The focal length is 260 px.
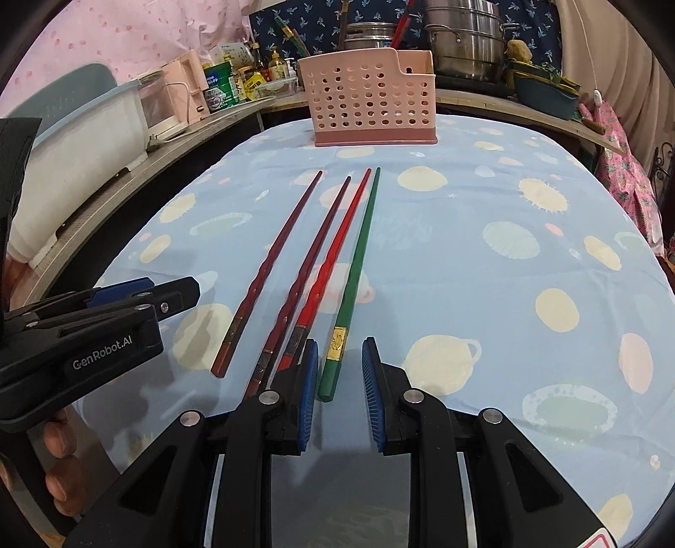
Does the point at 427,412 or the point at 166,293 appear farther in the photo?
the point at 166,293

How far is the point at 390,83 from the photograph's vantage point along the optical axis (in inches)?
10.52

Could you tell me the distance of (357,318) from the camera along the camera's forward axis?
0.486 ft

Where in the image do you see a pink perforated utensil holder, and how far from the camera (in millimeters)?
[371,107], 300 millimeters

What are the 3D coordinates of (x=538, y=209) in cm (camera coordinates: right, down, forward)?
(19.2, -7.1, 19.1)

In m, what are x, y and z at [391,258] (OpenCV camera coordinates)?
(0.036, -0.017, 0.176)

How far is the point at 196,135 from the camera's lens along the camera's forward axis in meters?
0.392

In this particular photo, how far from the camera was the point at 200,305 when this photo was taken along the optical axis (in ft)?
0.574

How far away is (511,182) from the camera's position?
0.225 metres

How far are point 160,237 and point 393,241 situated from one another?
0.881 ft

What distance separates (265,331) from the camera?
0.151 meters

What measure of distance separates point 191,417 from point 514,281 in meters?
0.185

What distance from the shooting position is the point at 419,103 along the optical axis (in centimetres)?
28.3

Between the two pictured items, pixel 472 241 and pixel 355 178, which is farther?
pixel 355 178

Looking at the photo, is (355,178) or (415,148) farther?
(415,148)

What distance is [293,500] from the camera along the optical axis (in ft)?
0.279

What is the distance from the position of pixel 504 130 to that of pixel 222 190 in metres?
0.517

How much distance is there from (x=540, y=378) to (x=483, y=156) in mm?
291
